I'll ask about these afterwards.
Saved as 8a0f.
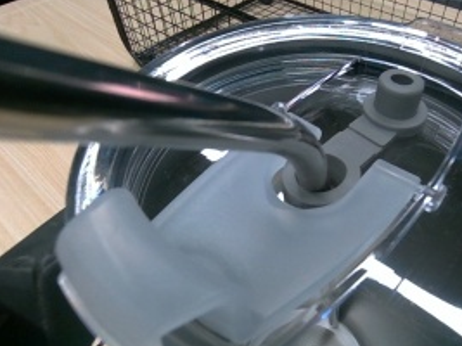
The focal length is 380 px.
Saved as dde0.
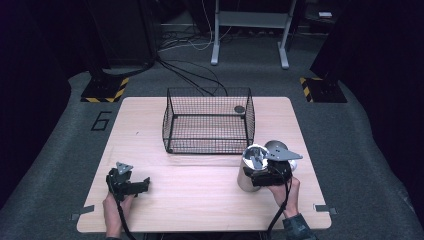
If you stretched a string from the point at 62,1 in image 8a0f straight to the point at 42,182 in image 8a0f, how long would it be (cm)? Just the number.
32.7
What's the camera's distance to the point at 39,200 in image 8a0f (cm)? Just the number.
28.5
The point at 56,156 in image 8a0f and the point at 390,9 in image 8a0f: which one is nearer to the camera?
point at 56,156 in image 8a0f
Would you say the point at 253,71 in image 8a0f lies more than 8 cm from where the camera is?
Yes.
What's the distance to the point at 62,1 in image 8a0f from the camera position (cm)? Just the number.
51.6
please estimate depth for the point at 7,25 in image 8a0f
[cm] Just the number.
48.1
